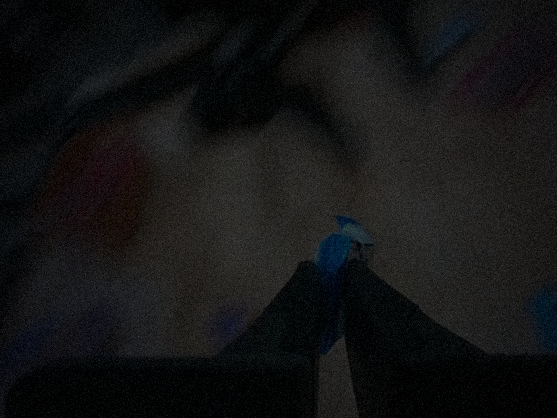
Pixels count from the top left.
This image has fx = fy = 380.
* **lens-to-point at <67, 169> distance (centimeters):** 46.3
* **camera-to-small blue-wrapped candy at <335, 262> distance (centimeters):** 10.0
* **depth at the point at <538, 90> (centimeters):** 31.8
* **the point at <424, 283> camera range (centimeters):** 26.3
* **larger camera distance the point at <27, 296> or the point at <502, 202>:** point at <27, 296>
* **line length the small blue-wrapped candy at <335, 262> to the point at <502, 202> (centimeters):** 23.2
